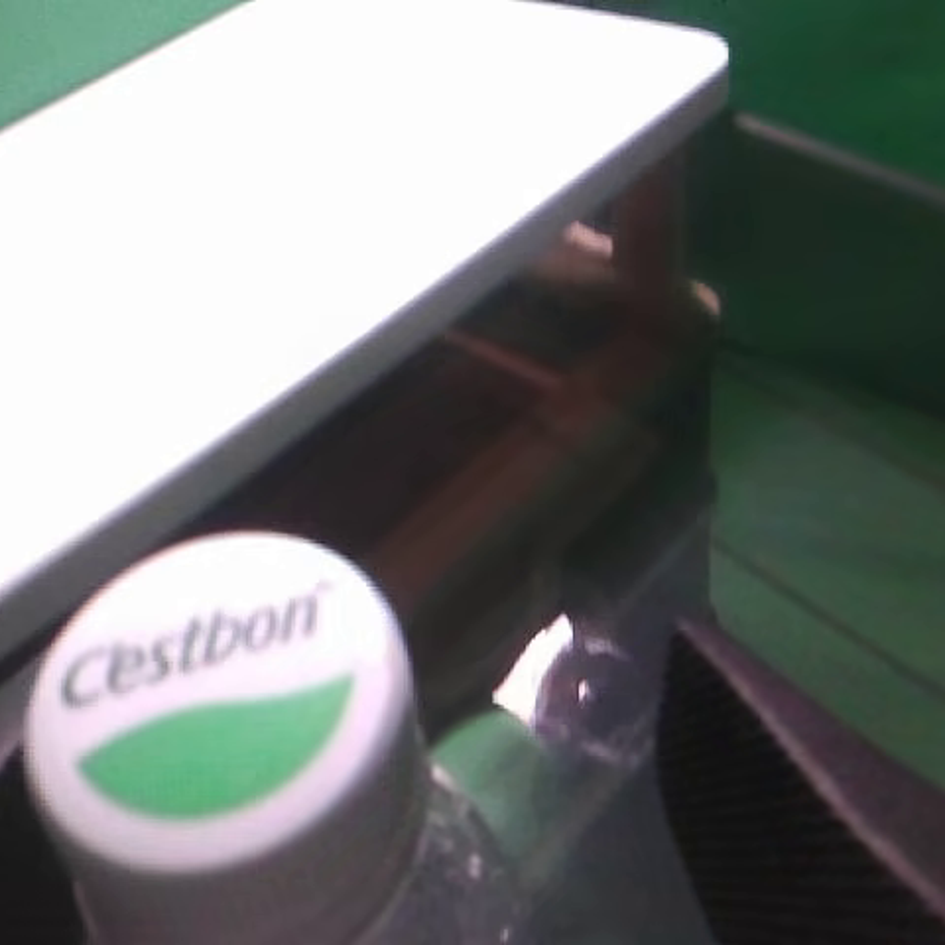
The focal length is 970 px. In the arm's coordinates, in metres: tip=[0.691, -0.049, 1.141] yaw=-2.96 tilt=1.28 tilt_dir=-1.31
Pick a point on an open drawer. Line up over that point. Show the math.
Open drawer: pixel (540, 475)
Going straight down, the gripper lands at: (467, 879)
Offset right in the image ≈ 0.022 m
Offset up in the image ≈ 0.179 m
Image right, in the arm's axes = (cos(yaw), sin(yaw)) = (cos(-2.96), sin(-2.96)) = (-0.984, -0.181)
Image up, in the arm's axes = (-sin(yaw), cos(yaw)) = (0.181, -0.984)
Move = offset right · image right + offset up · image up = 0.022 · (-0.984, -0.181) + 0.179 · (0.181, -0.984) = (0.011, -0.180) m
Goal = tip + move = (0.691, -0.049) + (0.011, -0.180) = (0.702, -0.229) m
Distance to move = √(0.011² + (-0.180)²) = 0.180 m
Lined up before moving (within 0.02 m)? 0.180 ≥ 0.02, so no
